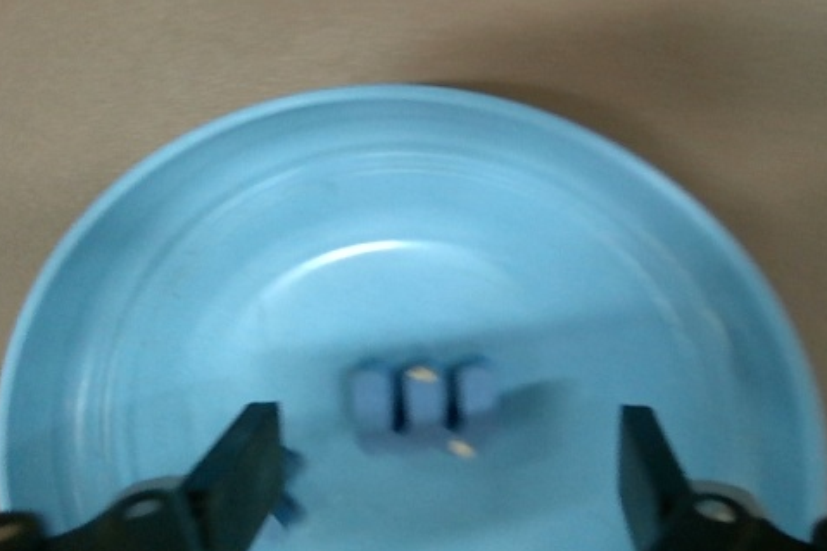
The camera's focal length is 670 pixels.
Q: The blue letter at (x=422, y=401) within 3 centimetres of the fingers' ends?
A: yes
